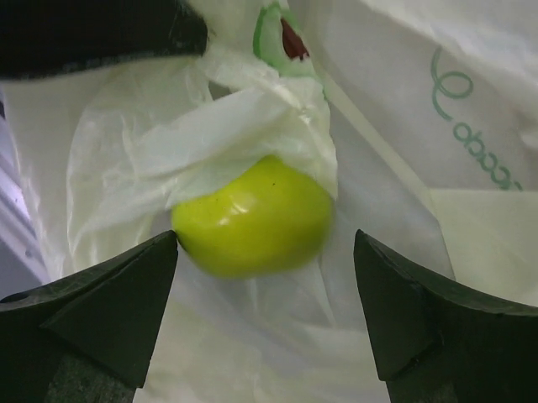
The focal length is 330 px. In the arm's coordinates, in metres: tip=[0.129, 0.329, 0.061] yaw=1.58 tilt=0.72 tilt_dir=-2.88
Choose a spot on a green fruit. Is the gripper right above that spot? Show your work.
Green fruit: at (264, 224)
Going straight down, the gripper lands at: (264, 240)
Gap right in the image ~ 0.003 m
Gap up in the image ~ 0.010 m
Image right, in the arm's axes = (cos(yaw), sin(yaw)) = (cos(1.58), sin(1.58)) = (-0.009, 1.000)
Image up, in the arm's axes = (-sin(yaw), cos(yaw)) = (-1.000, -0.009)
Move = gap right * image right + gap up * image up = 0.003 * (-0.009, 1.000) + 0.010 * (-1.000, -0.009) = (-0.010, 0.003) m
New position = tip + move = (0.129, 0.329) + (-0.010, 0.003) = (0.119, 0.332) m
Distance to move = sqrt((-0.010)**2 + 0.003**2) = 0.010 m
Lined up (within 0.02 m)? 0.010 < 0.02, so yes
